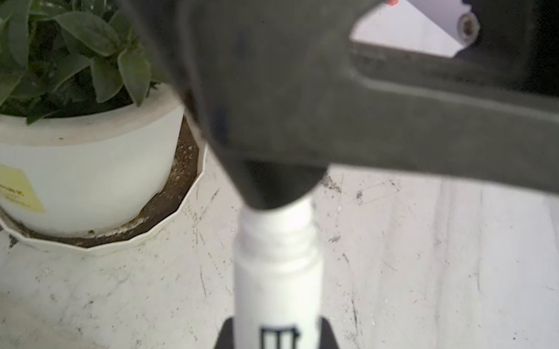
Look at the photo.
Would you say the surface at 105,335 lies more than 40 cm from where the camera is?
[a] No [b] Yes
[a]
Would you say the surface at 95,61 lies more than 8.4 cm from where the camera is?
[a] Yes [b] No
[a]
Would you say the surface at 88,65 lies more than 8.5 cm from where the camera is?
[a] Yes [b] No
[a]
